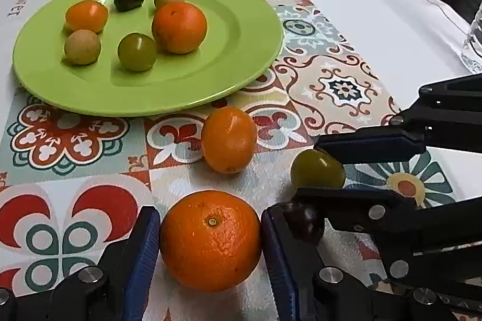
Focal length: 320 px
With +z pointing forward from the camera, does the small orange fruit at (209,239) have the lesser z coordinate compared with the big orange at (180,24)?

Yes.

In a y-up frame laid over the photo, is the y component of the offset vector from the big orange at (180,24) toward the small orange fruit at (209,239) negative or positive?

Negative.

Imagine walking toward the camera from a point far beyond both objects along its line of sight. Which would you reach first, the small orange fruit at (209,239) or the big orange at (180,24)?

The big orange.

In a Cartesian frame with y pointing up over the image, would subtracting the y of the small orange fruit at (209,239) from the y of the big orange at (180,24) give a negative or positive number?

Positive.

